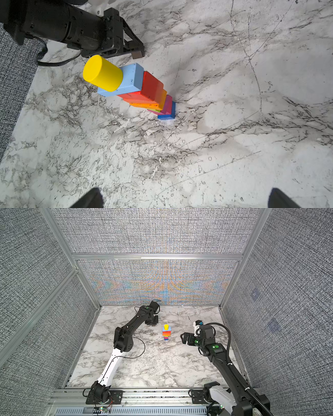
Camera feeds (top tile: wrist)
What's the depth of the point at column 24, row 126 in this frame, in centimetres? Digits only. 61.5
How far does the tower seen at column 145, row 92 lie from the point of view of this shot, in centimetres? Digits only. 22.0
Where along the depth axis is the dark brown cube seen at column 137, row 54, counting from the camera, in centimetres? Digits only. 40.8
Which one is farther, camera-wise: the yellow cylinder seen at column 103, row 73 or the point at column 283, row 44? point at column 283, row 44
